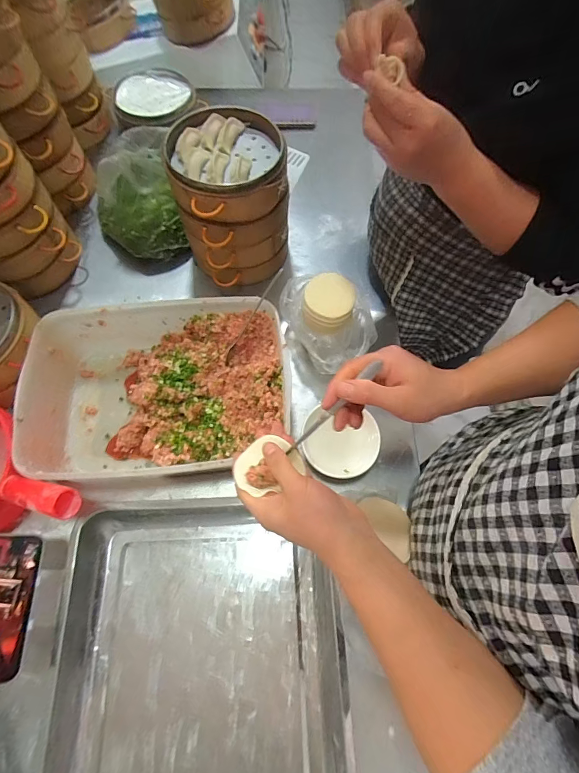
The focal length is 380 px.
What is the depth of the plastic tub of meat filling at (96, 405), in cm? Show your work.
Edge pixels: (13, 403), (291, 380)
Physical size: about 42.2 cm
Size in pixels = sqrt((291 - 13)^2 + (403 - 380)^2) = 279 px
Depth = focal length * physical size / size in pixels = 380 * 42.2 / 279 = 57.5 cm
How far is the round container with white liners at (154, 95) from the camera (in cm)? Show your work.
Edge pixels: (113, 99), (196, 99)
Physical size: about 17.6 cm
Size in pixels = 196 - 113 = 83 px
Depth = focal length * physical size / size in pixels = 380 * 17.6 / 83 = 80.6 cm
